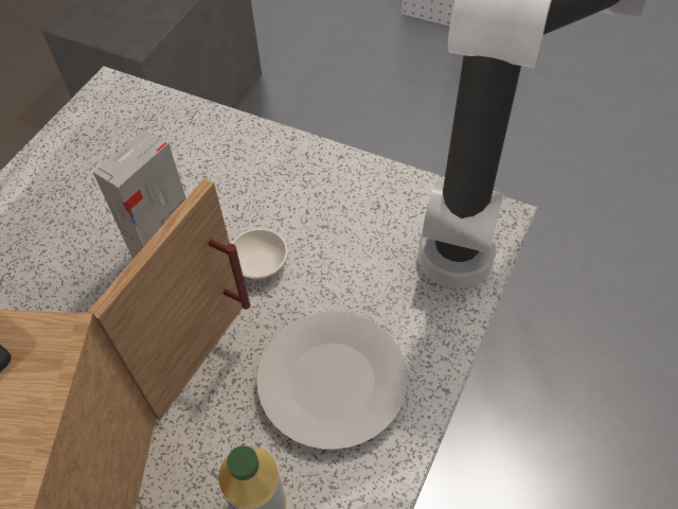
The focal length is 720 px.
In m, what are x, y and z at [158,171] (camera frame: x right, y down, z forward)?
(-0.223, -0.103, 0.880)

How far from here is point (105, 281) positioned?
3.231 feet

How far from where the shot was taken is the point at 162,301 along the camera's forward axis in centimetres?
75.6

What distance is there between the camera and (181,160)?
3.650 ft

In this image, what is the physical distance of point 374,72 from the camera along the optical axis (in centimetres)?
260.7

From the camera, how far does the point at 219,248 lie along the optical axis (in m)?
0.79

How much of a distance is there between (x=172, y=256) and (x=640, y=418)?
1.49 m

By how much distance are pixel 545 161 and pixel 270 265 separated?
5.171 feet

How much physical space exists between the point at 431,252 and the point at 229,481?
1.338 feet

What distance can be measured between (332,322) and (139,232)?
0.27m

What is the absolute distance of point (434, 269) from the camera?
942 mm

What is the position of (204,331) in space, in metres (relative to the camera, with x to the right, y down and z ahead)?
(-0.165, 0.094, 0.876)

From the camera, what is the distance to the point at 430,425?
33.50 inches

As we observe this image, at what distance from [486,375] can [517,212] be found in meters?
0.96

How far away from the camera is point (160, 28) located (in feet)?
6.60

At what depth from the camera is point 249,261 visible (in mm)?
992

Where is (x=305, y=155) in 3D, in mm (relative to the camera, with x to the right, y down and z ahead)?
(-52, -154, 1111)
